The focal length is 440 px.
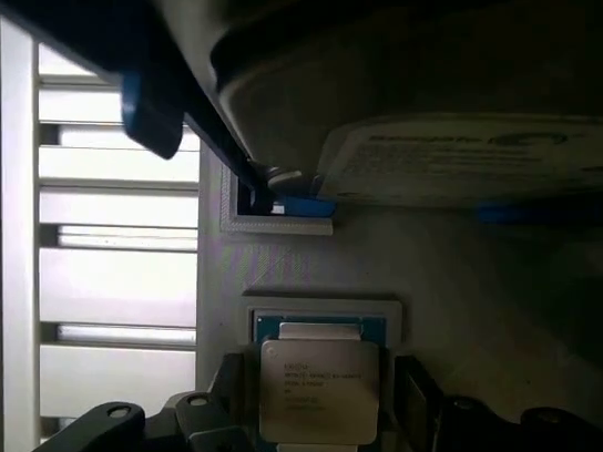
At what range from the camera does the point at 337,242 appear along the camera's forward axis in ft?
0.536

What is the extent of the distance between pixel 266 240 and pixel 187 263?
34 millimetres

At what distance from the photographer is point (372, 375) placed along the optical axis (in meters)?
0.151

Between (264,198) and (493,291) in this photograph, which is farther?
(493,291)

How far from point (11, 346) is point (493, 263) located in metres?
0.194

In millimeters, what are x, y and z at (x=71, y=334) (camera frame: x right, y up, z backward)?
(-95, -44, -173)

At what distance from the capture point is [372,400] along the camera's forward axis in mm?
150

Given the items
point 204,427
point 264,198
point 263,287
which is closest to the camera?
point 204,427

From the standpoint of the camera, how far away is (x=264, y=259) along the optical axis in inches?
6.42

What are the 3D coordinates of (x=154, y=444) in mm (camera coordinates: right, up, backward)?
(-33, -49, -93)

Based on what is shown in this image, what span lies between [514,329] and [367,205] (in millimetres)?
73

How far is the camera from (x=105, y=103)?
0.169m

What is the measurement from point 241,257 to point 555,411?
0.107 meters

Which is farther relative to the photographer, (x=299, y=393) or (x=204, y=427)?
(x=299, y=393)

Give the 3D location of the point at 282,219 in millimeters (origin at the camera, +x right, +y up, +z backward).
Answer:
(-6, 2, -128)

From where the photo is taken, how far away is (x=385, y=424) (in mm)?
158

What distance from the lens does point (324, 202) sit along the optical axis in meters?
0.147

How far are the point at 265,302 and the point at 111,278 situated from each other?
0.216 ft

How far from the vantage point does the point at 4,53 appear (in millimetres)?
168

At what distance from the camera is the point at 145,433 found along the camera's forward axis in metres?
0.094

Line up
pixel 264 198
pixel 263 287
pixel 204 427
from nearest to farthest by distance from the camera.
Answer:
pixel 204 427, pixel 264 198, pixel 263 287

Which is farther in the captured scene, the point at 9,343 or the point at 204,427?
the point at 9,343

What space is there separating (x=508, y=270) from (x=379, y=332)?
0.055 meters
